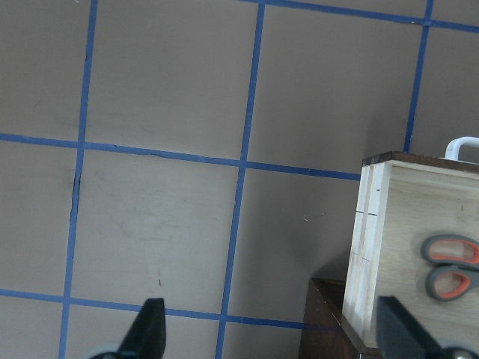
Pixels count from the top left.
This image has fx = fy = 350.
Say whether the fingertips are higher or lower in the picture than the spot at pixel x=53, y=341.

higher

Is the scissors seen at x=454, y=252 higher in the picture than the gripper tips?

yes

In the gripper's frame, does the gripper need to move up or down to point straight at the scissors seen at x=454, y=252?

down

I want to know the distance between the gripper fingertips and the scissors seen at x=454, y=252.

~13.7 inches

